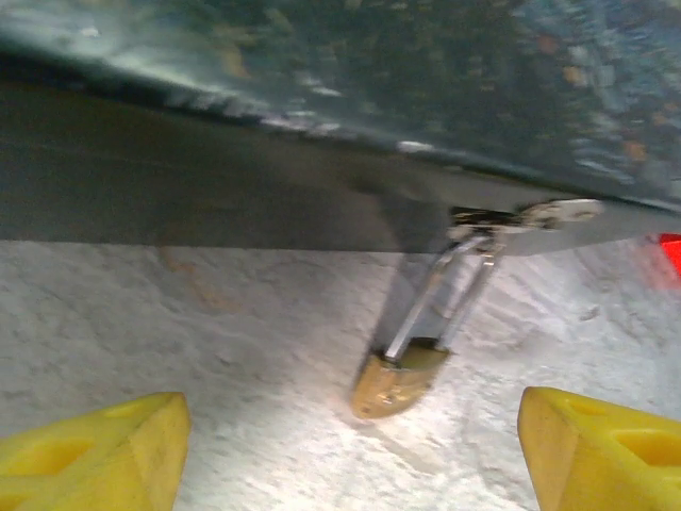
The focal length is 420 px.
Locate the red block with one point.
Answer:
[670,254]

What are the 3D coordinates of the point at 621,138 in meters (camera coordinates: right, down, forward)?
(0.068, -0.029, 0.102)

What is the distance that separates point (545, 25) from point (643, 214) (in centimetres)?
6.0

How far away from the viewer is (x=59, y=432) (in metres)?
0.07

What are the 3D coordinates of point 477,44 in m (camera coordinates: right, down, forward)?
(0.023, -0.037, 0.072)

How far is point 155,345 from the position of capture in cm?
11.3

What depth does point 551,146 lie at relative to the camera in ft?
0.27

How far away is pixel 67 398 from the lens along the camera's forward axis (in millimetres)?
100

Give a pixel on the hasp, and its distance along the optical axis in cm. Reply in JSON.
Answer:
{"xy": [511, 216], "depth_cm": 9.8}

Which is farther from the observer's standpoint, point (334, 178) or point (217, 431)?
point (217, 431)

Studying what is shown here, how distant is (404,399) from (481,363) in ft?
0.21

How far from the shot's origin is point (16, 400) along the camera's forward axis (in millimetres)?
95

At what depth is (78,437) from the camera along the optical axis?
0.07 metres

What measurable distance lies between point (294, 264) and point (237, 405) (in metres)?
0.05

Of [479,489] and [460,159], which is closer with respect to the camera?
[460,159]

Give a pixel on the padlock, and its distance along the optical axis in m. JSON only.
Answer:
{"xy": [399, 377], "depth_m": 0.129}

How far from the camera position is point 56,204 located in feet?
0.24

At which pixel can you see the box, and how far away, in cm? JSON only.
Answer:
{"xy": [320, 64], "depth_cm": 5.1}

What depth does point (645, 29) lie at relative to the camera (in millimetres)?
125

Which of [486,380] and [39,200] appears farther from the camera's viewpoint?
[486,380]

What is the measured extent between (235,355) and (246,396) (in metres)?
0.01
